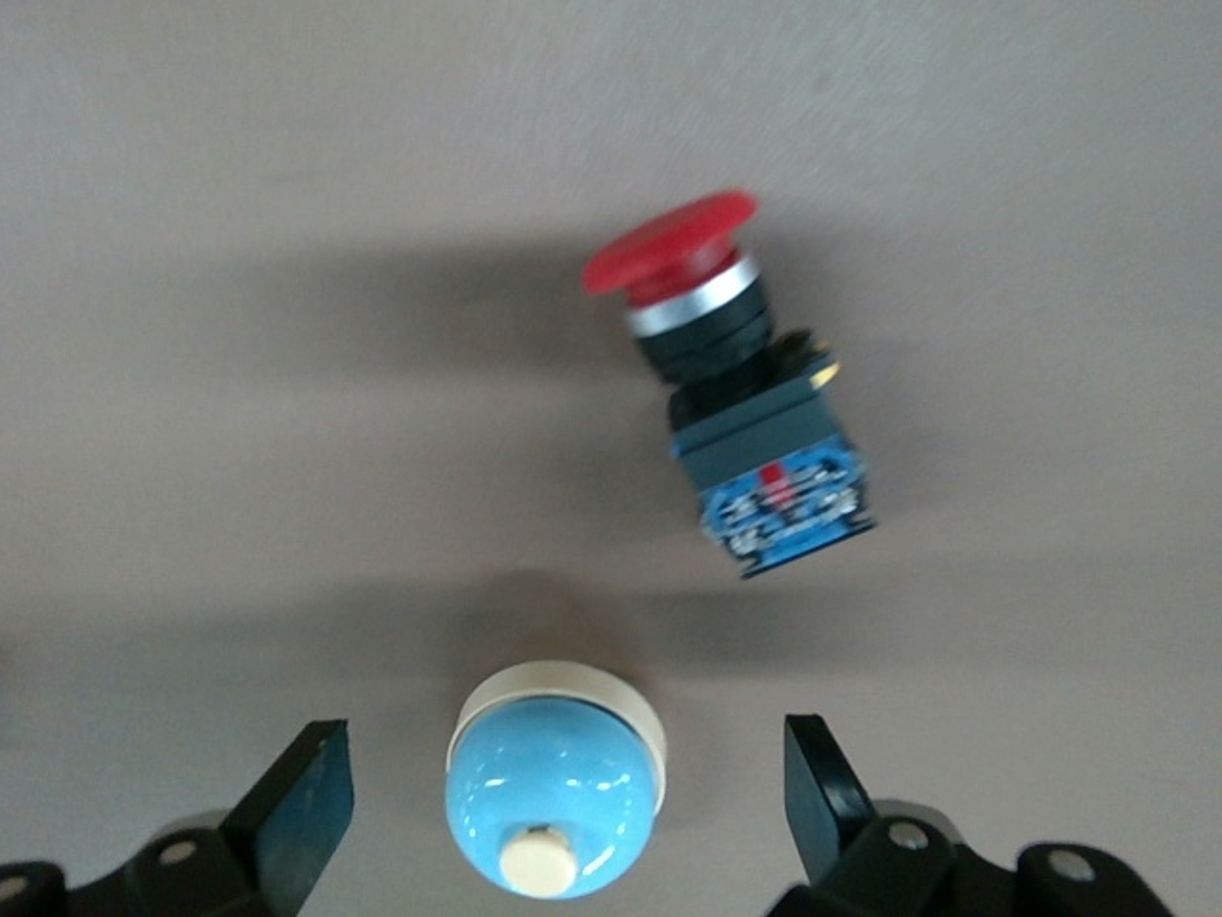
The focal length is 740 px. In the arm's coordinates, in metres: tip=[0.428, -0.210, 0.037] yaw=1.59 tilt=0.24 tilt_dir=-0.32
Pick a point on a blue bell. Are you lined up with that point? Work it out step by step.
Blue bell: pixel (558, 782)
Spot straight below the gripper: (588, 618)
Offset right in the image: about -0.006 m
Offset up in the image: about -0.028 m
Image right, in the arm's axes = (cos(yaw), sin(yaw)) = (cos(1.59), sin(1.59)) = (-0.019, 1.000)
Image up, in the arm's axes = (-sin(yaw), cos(yaw)) = (-1.000, -0.019)
Move = offset right * image right + offset up * image up = -0.006 * (-0.019, 1.000) + (-0.028) * (-1.000, -0.019) = (0.028, -0.005) m
Goal = tip + move = (0.428, -0.210) + (0.028, -0.005) = (0.456, -0.215) m
Distance to move = sqrt(0.028^2 + (-0.005)^2) = 0.028 m
Lined up (within 0.02 m)? 0.028 >= 0.02, so no
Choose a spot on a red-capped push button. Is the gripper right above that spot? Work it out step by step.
Red-capped push button: pixel (747, 409)
Spot straight below the gripper: (588, 618)
Offset right in the image: about 0.037 m
Offset up in the image: about 0.069 m
Image right, in the arm's axes = (cos(yaw), sin(yaw)) = (cos(1.59), sin(1.59)) = (-0.019, 1.000)
Image up, in the arm's axes = (-sin(yaw), cos(yaw)) = (-1.000, -0.019)
Move = offset right * image right + offset up * image up = 0.037 * (-0.019, 1.000) + 0.069 * (-1.000, -0.019) = (-0.070, 0.036) m
Goal = tip + move = (0.428, -0.210) + (-0.070, 0.036) = (0.358, -0.174) m
Distance to move = sqrt((-0.070)^2 + 0.036^2) = 0.079 m
Lined up (within 0.02 m)? 0.079 >= 0.02, so no
